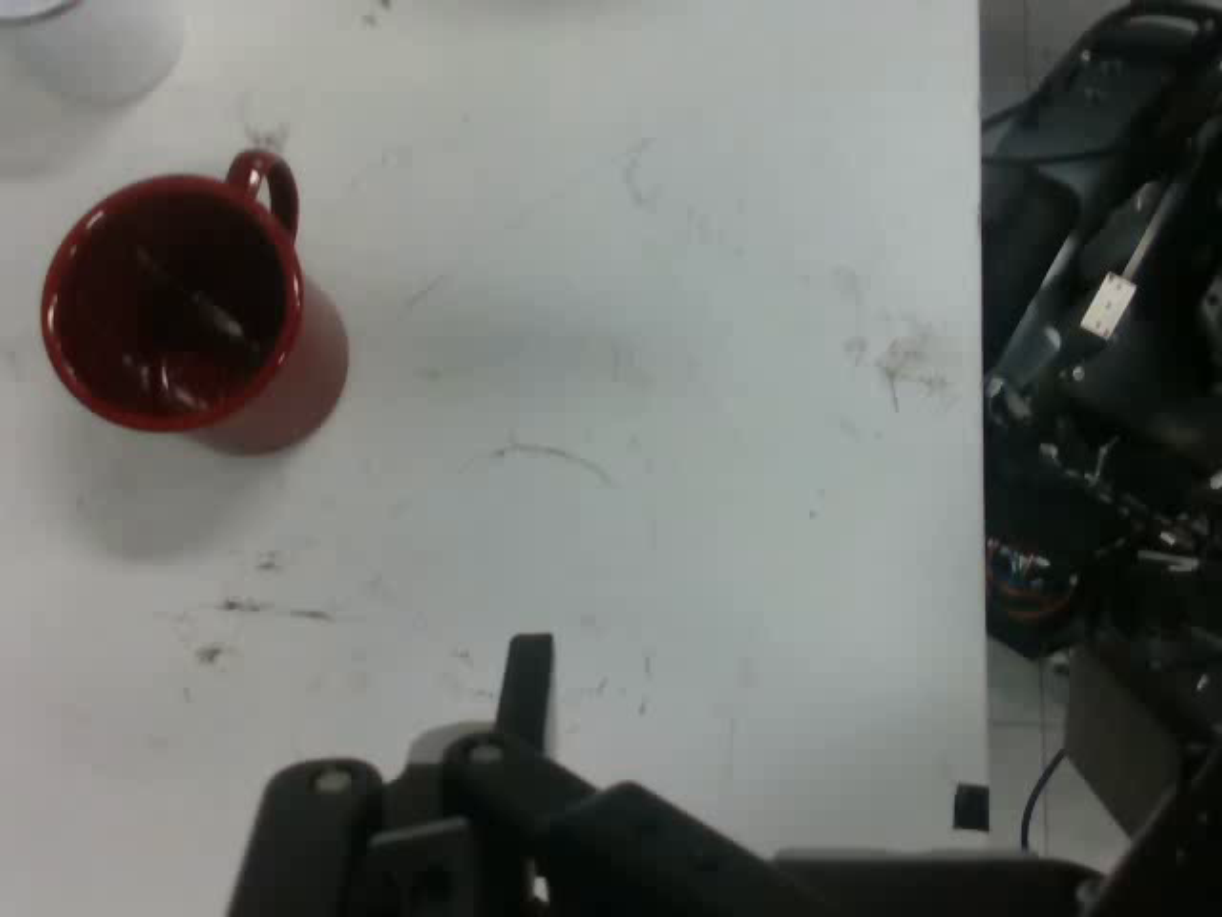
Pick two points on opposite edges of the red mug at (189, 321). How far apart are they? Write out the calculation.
Real size: about 10.3 cm
Edge pixels: (54, 367), (309, 281)
Size in the image = sqrt((309 - 54)^2 + (367 - 281)^2) = 269 px
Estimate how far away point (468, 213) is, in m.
0.54
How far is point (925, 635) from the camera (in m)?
0.49
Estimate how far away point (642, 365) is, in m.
0.52
